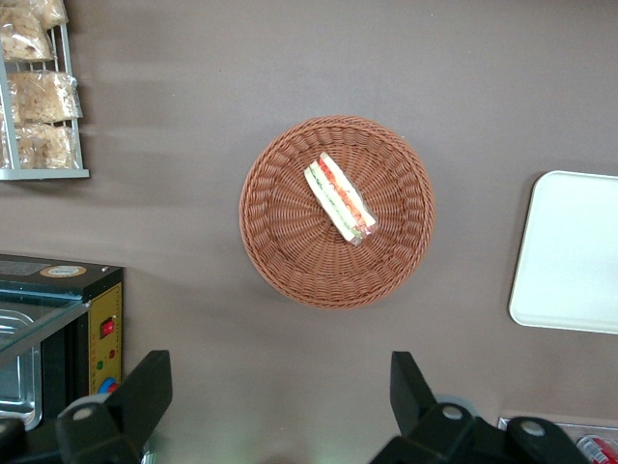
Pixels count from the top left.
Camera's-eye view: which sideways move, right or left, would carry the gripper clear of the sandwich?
left
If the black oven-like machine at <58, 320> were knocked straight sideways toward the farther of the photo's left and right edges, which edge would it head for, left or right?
right
